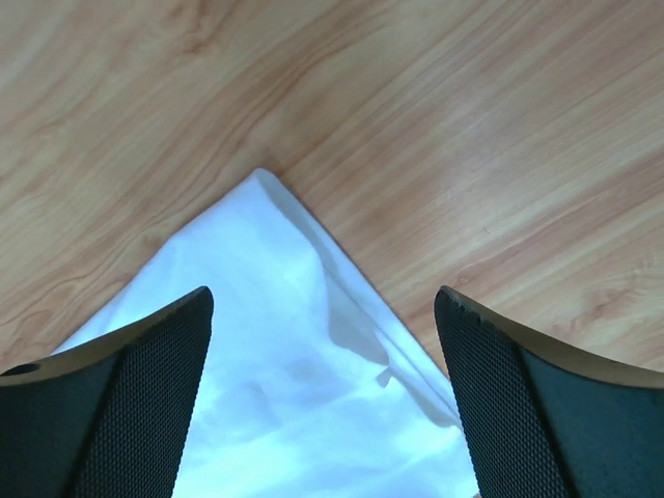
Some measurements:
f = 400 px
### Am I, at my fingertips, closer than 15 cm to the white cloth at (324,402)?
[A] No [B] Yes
[B] Yes

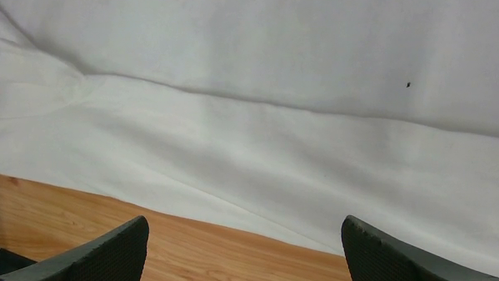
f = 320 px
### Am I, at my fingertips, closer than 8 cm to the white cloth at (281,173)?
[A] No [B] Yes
[A] No

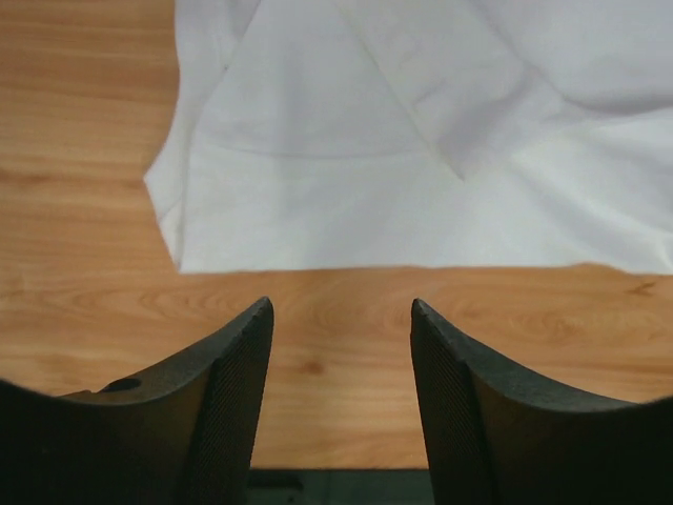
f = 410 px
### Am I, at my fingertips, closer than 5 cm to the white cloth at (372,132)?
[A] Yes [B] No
[B] No

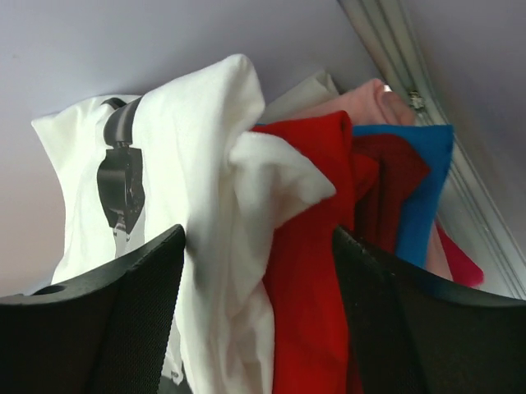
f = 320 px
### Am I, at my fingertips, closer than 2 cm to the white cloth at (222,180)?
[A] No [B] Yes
[A] No

